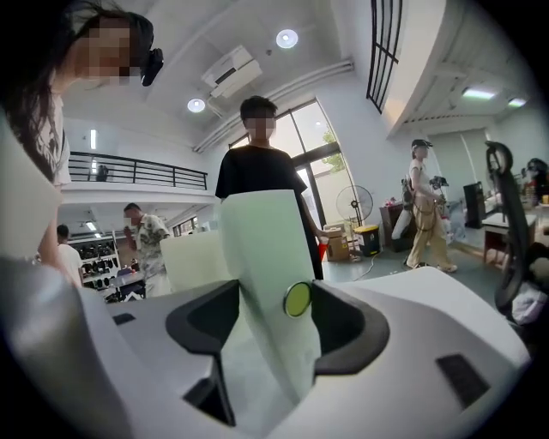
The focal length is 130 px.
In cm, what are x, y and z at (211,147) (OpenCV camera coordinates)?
(-254.1, -279.5, 458.9)

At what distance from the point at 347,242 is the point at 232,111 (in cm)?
551.8

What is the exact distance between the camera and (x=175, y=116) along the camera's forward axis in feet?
11.007

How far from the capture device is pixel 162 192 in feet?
9.647

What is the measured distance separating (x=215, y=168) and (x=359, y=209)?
4.869 meters

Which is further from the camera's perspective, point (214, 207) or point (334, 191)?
point (214, 207)

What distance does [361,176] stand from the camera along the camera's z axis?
2.569 m

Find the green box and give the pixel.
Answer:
(267,248)

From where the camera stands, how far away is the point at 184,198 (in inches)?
140.32

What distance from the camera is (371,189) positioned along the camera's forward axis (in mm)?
2493

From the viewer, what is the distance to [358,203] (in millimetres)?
2622

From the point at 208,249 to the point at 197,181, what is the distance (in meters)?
5.045

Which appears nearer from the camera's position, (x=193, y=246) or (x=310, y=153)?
(x=193, y=246)

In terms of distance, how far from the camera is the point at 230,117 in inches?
139.38

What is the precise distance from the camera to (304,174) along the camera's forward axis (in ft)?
11.254

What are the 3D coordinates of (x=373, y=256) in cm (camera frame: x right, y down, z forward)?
(182.0, 75.3, 195.8)

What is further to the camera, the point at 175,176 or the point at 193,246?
the point at 175,176

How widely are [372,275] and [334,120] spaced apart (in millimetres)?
3572
